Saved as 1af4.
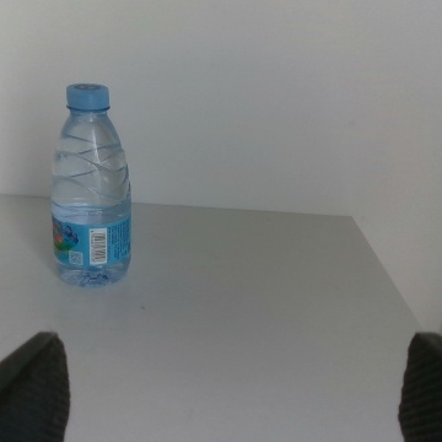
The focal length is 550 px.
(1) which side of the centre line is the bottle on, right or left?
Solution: Left.
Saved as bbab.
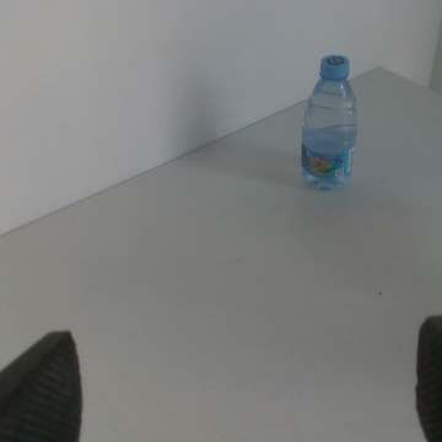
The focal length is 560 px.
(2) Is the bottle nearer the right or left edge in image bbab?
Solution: Right.
